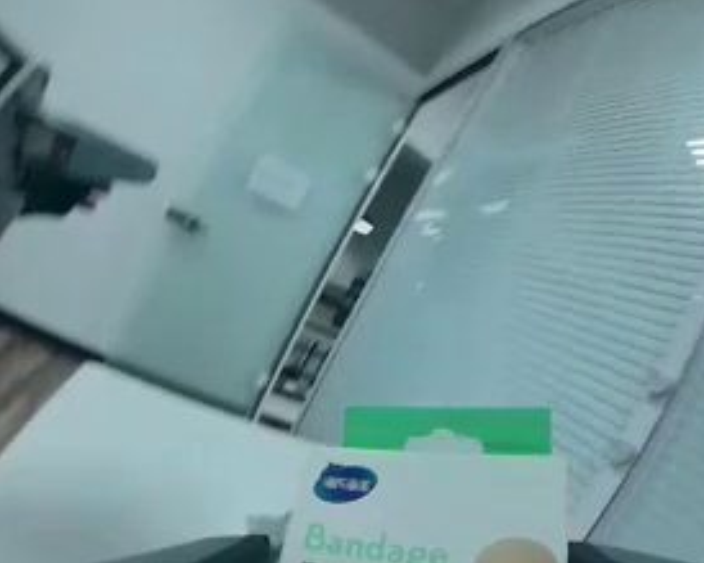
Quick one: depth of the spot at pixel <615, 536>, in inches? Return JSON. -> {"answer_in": 12.7}
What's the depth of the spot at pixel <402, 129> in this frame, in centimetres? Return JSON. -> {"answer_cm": 223.1}
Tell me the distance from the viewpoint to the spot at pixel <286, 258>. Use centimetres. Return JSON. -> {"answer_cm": 218.9}
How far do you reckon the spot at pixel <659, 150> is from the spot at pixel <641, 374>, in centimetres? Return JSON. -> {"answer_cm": 41.9}
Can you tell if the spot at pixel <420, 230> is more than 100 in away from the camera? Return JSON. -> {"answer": false}
